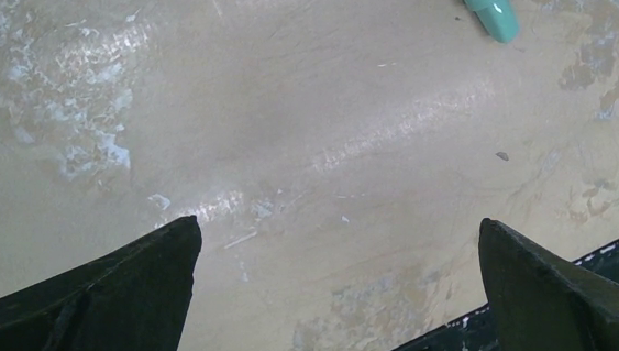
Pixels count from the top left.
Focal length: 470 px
- Roughly how far is pixel 53,307 from pixel 3,25 in the actual scene? A rough figure will do. Use a full sentence.
- The 3D distance between pixel 53,307 and pixel 3,25 comes to 0.27 m.
- Roughly how far is pixel 241,262 from pixel 268,282 in the actual scene? A rough figure will do. Use a full sentence.
- The 3D distance between pixel 241,262 and pixel 268,282 comes to 0.03 m.
- Roughly how far is pixel 250,66 from pixel 600,249 in the actual scene? A rough figure will do. Use a full sentence.
- The 3D distance between pixel 250,66 and pixel 600,249 comes to 0.39 m.
- Please report the distance between the lens and pixel 53,307. A rough figure will do. Use a full sentence.
- The estimated depth of pixel 53,307 from the camera is 0.09 m.
- In this picture, how far from the camera is pixel 600,249? A rough figure will do. Use a full sentence.
- Pixel 600,249 sits 0.45 m from the camera.
